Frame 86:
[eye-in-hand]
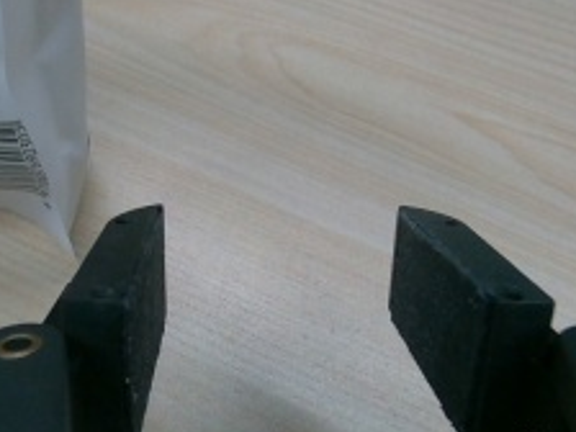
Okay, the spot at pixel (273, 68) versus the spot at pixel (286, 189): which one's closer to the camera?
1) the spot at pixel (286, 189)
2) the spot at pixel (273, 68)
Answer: 1) the spot at pixel (286, 189)
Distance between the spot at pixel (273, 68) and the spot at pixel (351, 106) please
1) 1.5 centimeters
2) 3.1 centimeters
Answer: 2) 3.1 centimeters
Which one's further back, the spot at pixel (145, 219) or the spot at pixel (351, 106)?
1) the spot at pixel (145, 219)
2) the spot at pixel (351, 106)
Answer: 2) the spot at pixel (351, 106)
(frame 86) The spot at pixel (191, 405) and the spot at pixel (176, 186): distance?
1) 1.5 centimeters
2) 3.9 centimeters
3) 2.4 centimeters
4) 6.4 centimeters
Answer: 4) 6.4 centimeters
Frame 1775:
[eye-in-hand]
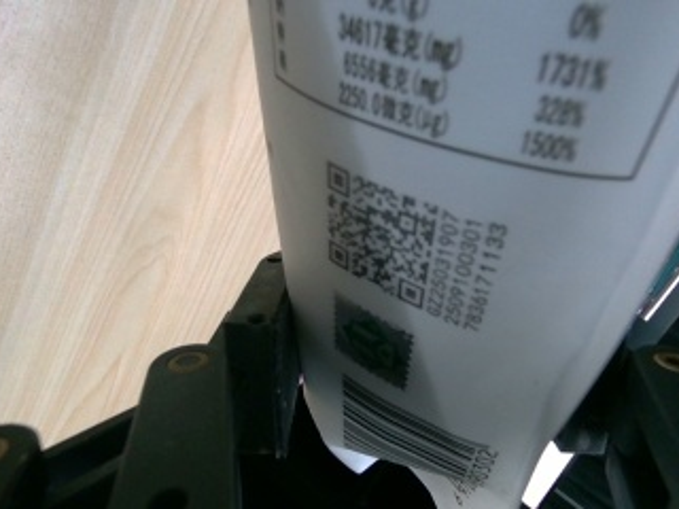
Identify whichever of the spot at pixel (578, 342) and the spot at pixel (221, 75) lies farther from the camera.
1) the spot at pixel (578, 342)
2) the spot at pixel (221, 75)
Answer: 2) the spot at pixel (221, 75)
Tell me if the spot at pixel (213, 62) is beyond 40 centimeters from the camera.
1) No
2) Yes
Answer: 1) No
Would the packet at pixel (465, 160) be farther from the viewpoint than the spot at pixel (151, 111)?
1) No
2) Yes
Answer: 1) No
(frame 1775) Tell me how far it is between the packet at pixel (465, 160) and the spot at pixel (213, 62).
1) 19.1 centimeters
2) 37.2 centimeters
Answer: 1) 19.1 centimeters
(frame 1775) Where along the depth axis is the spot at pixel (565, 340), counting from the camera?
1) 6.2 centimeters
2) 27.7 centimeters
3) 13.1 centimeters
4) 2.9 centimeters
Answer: 1) 6.2 centimeters
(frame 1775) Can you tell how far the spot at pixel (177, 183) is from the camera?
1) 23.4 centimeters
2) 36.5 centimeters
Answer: 1) 23.4 centimeters
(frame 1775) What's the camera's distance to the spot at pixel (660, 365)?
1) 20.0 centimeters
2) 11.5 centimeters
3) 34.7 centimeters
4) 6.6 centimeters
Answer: 4) 6.6 centimeters
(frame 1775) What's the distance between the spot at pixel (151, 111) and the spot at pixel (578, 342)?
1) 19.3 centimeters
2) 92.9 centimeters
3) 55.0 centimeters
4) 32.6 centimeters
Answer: 1) 19.3 centimeters
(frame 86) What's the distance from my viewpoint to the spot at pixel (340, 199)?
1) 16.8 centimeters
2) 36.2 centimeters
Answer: 1) 16.8 centimeters
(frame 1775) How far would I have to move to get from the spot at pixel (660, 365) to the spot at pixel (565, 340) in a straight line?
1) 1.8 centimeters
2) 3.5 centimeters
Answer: 1) 1.8 centimeters
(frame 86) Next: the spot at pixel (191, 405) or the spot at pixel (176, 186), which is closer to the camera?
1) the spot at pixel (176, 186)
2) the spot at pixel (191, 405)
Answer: 2) the spot at pixel (191, 405)
